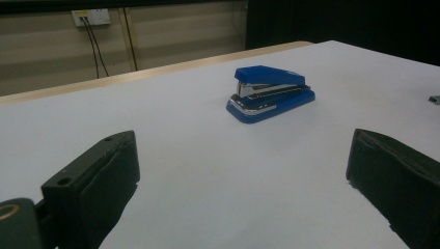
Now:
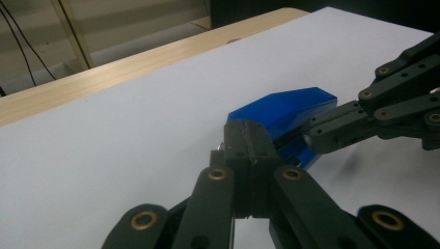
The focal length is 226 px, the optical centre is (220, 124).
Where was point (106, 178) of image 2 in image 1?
[168, 107]
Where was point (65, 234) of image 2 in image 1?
[149, 123]
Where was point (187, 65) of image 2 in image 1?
[219, 66]
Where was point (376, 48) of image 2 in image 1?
[357, 65]
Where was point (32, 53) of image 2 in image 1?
[103, 70]
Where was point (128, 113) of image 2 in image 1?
[181, 84]
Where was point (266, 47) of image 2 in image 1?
[275, 60]
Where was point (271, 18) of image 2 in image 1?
[287, 46]
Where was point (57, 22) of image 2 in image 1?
[124, 49]
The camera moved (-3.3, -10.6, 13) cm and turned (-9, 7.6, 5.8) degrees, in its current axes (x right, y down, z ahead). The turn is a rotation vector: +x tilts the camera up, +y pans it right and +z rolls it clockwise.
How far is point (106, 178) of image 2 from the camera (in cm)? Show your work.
In image 1: (168, 107)
Lens distortion: small
With the camera's turn undone = (168, 107) rotated by (9, -7.6, -5.8) degrees = (130, 76)
Parallax in y = 76 - 178 = -102 px
Pixels from centre = 76 - 124 = -48 px
Depth = (focal length * move down - pixels from centre * move ahead) / parallax = (226 * (-10.6) - (-48) * 13) / (-102) = (-2395.6 - (-624)) / (-102) = -1771.6 / (-102) = 17.4 cm
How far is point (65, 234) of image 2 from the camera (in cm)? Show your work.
In image 1: (149, 123)
Lens distortion: small
With the camera's turn undone = (149, 123) rotated by (9, -7.6, -5.8) degrees = (112, 95)
Parallax in y = 95 - 234 = -139 px
Pixels from centre = 95 - 124 = -29 px
Depth = (focal length * move down - pixels from centre * move ahead) / parallax = (226 * (-10.6) - (-29) * 13) / (-139) = (-2395.6 - (-377)) / (-139) = -2018.6 / (-139) = 14.5 cm
